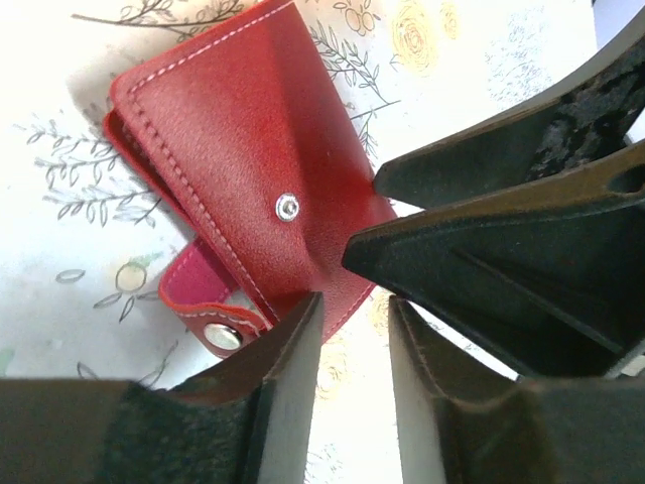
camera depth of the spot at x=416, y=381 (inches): 3.0
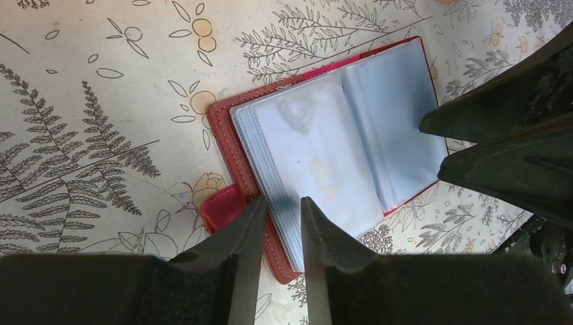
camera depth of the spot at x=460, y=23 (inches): 9.1
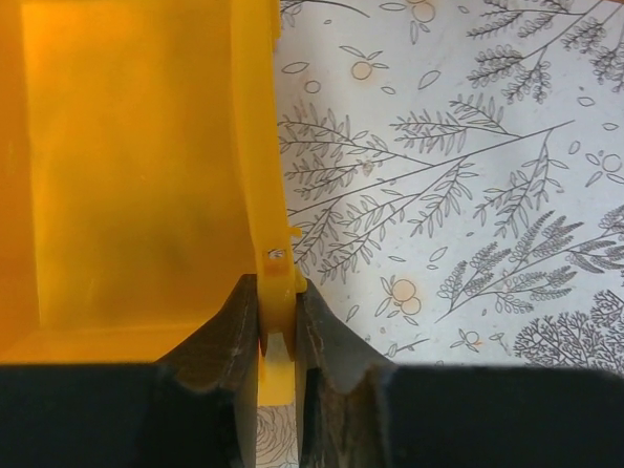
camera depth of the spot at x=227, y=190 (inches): 7.6
